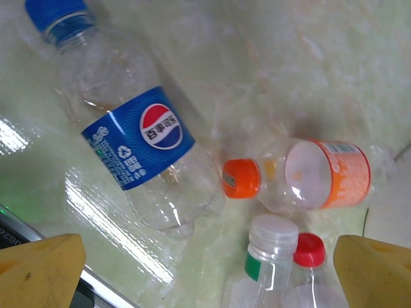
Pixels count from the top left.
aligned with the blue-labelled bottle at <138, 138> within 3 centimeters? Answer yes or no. No.
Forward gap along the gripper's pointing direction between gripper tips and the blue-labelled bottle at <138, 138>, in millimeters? 51 millimeters.
